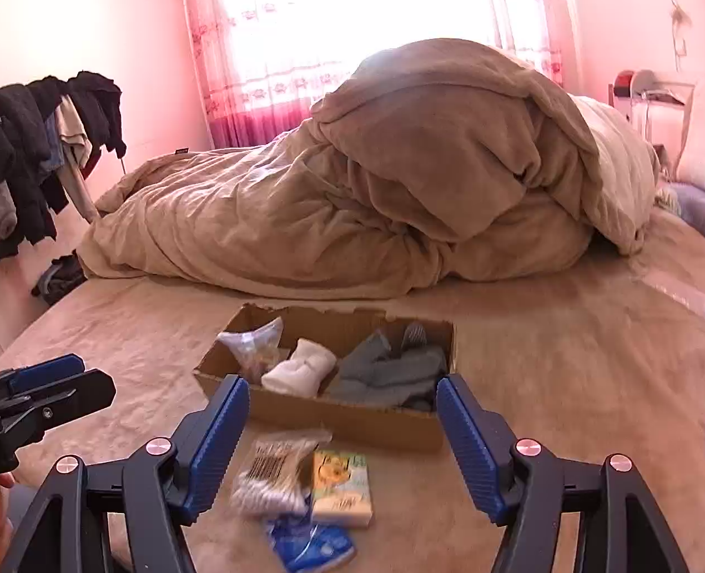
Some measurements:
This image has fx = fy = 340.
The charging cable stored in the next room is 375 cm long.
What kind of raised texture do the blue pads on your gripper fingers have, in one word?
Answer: Ridged
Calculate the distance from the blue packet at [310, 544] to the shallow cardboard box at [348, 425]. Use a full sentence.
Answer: The distance of the blue packet at [310, 544] from the shallow cardboard box at [348, 425] is about 11.2 cm.
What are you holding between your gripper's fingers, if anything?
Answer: My gripper isn't holding anything.
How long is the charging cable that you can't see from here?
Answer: The charging cable is 375 cm long.
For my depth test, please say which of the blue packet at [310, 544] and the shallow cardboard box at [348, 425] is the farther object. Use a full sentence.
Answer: Between the shallow cardboard box at [348, 425] and the blue packet at [310, 544], the one that lies farther from the camera is the shallow cardboard box.
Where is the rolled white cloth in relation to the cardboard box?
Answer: The rolled white cloth is in the cardboard box.
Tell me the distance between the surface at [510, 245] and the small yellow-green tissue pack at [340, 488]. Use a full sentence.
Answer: The actual distance between the surface at [510, 245] and the small yellow-green tissue pack at [340, 488] is close to 42.7 cm.
